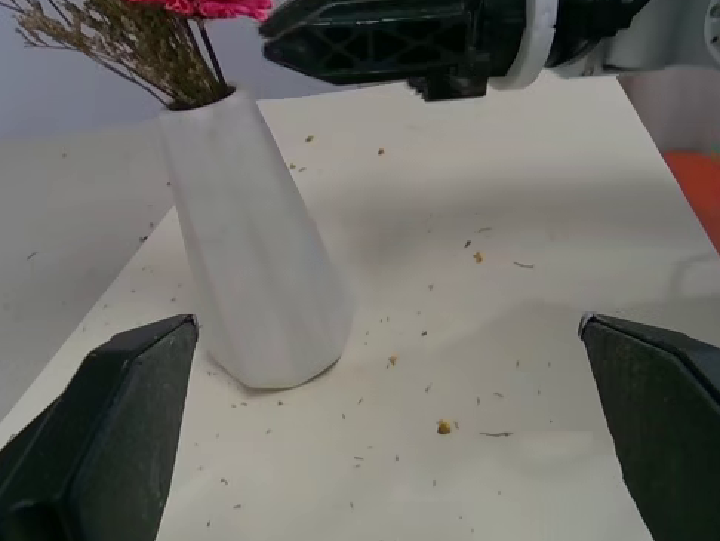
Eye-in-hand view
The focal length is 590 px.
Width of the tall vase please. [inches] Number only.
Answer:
2.4
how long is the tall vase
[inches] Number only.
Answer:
5.5
